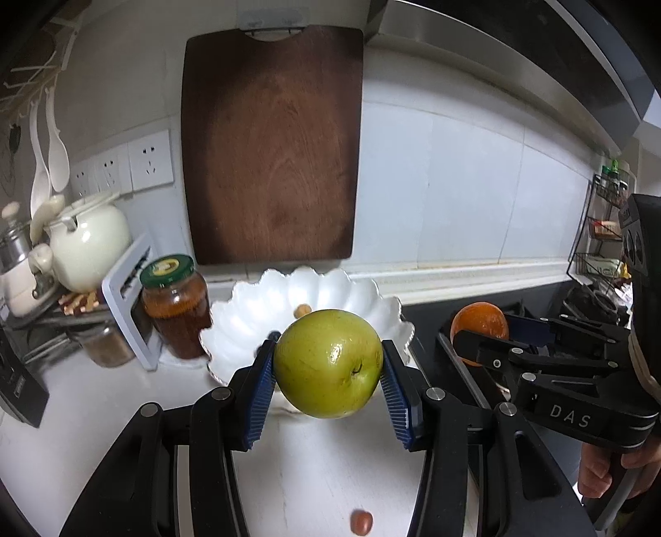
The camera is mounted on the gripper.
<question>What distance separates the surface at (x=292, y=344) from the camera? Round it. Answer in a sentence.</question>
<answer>From the lens, the surface at (x=292, y=344) is about 9 cm away.</answer>
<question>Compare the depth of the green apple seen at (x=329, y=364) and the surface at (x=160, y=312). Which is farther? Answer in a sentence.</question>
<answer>Given the green apple seen at (x=329, y=364) and the surface at (x=160, y=312), the farther one from the lens is the surface at (x=160, y=312).</answer>
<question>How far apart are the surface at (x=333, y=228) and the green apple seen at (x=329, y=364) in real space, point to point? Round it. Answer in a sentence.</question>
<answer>Taking depth into account, the surface at (x=333, y=228) and the green apple seen at (x=329, y=364) are 33 cm apart.</answer>
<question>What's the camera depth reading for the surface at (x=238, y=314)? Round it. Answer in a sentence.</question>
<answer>Looking through the camera, the surface at (x=238, y=314) is about 38 cm away.</answer>
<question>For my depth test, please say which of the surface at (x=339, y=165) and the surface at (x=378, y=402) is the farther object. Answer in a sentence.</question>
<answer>As for the surface at (x=339, y=165) and the surface at (x=378, y=402), the farther away is the surface at (x=339, y=165).</answer>
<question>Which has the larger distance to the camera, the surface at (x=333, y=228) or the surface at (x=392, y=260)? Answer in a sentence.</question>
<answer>Comparing the surface at (x=333, y=228) with the surface at (x=392, y=260), the object at greater depth is the surface at (x=392, y=260).</answer>
